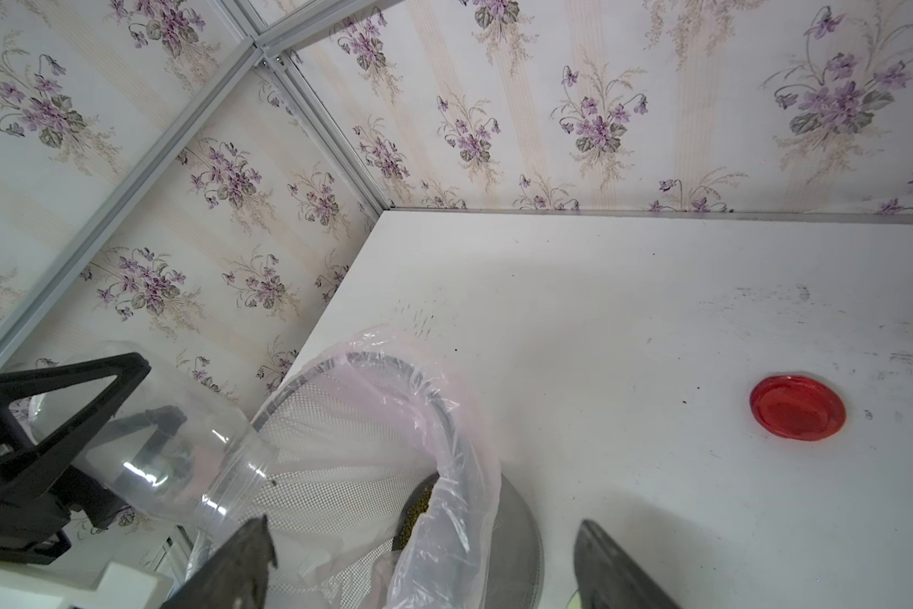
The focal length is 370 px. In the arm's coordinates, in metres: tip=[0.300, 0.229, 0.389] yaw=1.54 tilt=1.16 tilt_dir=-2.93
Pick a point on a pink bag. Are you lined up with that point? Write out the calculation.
Pink bag: at (452, 459)
Going straight down, the gripper lands at: (605, 601)
Error right in the image ~ -0.038 m
Error up in the image ~ 0.057 m
Image right, in the arm's axes = (cos(yaw), sin(yaw)) = (cos(1.54), sin(1.54)) = (0.031, 1.000)
Image up, in the arm's axes = (-sin(yaw), cos(yaw)) = (-1.000, 0.031)
Move = error right * image right + error up * image up = -0.038 * (0.031, 1.000) + 0.057 * (-1.000, 0.031) = (-0.058, -0.036) m
Goal = tip + move = (0.300, 0.229) + (-0.058, -0.036) = (0.242, 0.193) m
Distance to move = sqrt((-0.058)**2 + (-0.036)**2) = 0.068 m
Lined up (within 0.02 m)? 0.068 >= 0.02, so no
